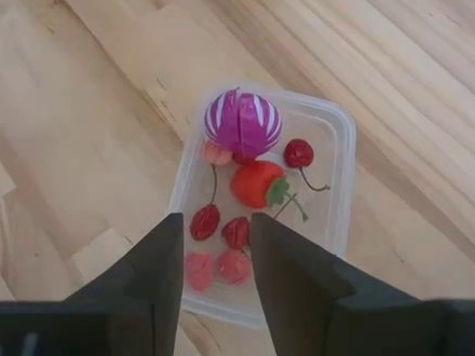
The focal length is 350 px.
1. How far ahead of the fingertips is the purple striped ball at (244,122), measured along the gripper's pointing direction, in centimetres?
roughly 13.8 cm
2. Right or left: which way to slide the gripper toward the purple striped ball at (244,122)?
right
